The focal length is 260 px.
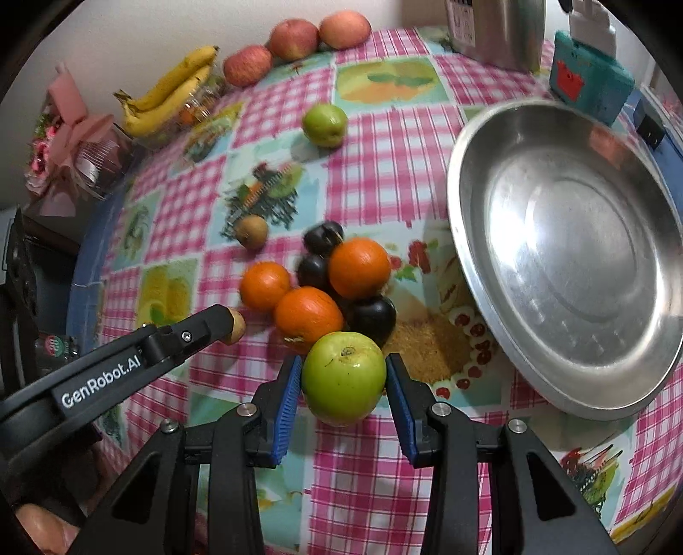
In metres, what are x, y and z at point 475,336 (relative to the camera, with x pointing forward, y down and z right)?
(0.140, 0.025, 0.081)

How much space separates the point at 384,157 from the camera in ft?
0.61

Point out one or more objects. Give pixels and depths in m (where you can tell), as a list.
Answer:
- steel plate (567, 265)
- green apple (343, 377): 0.100 m
- kiwi (236, 326): 0.156 m
- teal box (591, 86)

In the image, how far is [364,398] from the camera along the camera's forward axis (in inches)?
4.01

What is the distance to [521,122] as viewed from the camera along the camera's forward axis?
0.13m

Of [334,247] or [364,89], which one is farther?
[364,89]

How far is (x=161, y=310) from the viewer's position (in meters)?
0.23

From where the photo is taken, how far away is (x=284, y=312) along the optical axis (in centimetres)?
14.3

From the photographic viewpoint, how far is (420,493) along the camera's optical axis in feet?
0.39

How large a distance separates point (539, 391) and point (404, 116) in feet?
0.76

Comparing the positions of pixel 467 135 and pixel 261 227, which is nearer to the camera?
pixel 467 135

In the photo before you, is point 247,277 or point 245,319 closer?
point 247,277

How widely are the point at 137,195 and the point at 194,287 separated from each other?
27.7 centimetres

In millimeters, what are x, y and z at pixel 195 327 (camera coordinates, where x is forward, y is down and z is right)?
(122, 18, -76)

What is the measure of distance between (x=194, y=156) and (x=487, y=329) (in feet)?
1.24

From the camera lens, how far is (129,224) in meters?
0.30

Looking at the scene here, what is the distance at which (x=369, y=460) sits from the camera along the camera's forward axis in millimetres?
138

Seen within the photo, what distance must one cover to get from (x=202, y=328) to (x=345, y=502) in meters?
0.14
